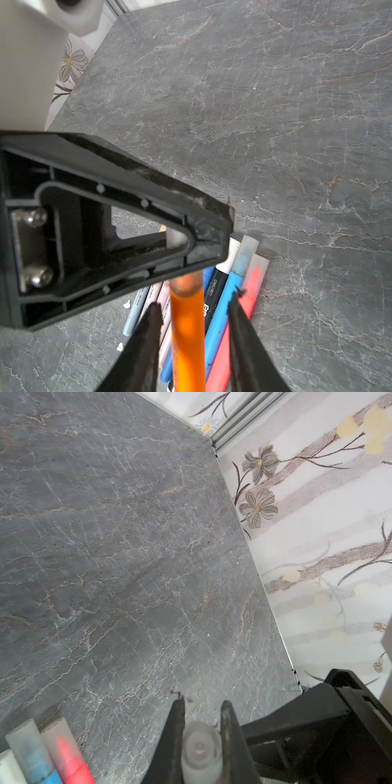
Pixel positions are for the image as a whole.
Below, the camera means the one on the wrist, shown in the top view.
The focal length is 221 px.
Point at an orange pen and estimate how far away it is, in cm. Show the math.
Position in the image: (188, 336)
Edge pixels: (171, 331), (203, 330)
Size in pixels = √((203 − 171)² + (331 − 330)²) = 32 px
Physical size ≈ 1.4 cm
Depth = focal length × physical size ÷ size in pixels = 221 × 1.4 ÷ 32 = 9.7 cm
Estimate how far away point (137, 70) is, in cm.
46.1
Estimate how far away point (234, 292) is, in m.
0.198
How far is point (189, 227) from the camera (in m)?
0.085
